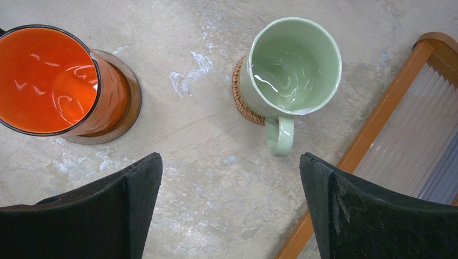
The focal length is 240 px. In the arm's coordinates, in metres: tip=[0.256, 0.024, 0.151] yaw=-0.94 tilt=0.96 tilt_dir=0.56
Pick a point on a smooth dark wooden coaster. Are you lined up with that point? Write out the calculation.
Smooth dark wooden coaster: pixel (99, 137)
Spot straight below the gripper: (220, 152)
Gap right in the image ≈ -0.139 m
Gap up in the image ≈ 0.017 m
Image right, in the arm's axes = (cos(yaw), sin(yaw)) = (cos(-0.94), sin(-0.94)) = (0.590, -0.808)
Image up, in the arm's axes = (-sin(yaw), cos(yaw)) = (0.808, 0.590)
Move = gap right × image right + gap up × image up = -0.139 × (0.590, -0.808) + 0.017 × (0.808, 0.590) = (-0.068, 0.122) m
Target = tip + move = (0.256, 0.024) + (-0.068, 0.122) = (0.188, 0.146) m
Distance to move = √((-0.068)² + 0.122²) = 0.140 m
Lined up (within 0.02 m)? 0.140 ≥ 0.02, so no
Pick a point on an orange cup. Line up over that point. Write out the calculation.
Orange cup: pixel (64, 88)
Spot straight below the gripper: (220, 152)
Gap right in the image ≈ -0.171 m
Gap up in the image ≈ 0.071 m
Image right, in the arm's axes = (cos(yaw), sin(yaw)) = (cos(-0.94), sin(-0.94)) = (0.590, -0.808)
Image up, in the arm's axes = (-sin(yaw), cos(yaw)) = (0.808, 0.590)
Move = gap right × image right + gap up × image up = -0.171 × (0.590, -0.808) + 0.071 × (0.808, 0.590) = (-0.044, 0.180) m
Target = tip + move = (0.256, 0.024) + (-0.044, 0.180) = (0.212, 0.204) m
Distance to move = √((-0.044)² + 0.180²) = 0.185 m
Lined up before moving (within 0.02 m)? 0.185 ≥ 0.02, so no
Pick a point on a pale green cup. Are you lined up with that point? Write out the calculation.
Pale green cup: pixel (291, 66)
Spot straight below the gripper: (220, 152)
Gap right in the image ≈ 0.085 m
Gap up in the image ≈ 0.104 m
Image right, in the arm's axes = (cos(yaw), sin(yaw)) = (cos(-0.94), sin(-0.94)) = (0.590, -0.808)
Image up, in the arm's axes = (-sin(yaw), cos(yaw)) = (0.808, 0.590)
Move = gap right × image right + gap up × image up = 0.085 × (0.590, -0.808) + 0.104 × (0.808, 0.590) = (0.134, -0.007) m
Target = tip + move = (0.256, 0.024) + (0.134, -0.007) = (0.390, 0.017) m
Distance to move = √(0.134² + (-0.007)²) = 0.134 m
Lined up (within 0.02 m)? 0.134 ≥ 0.02, so no
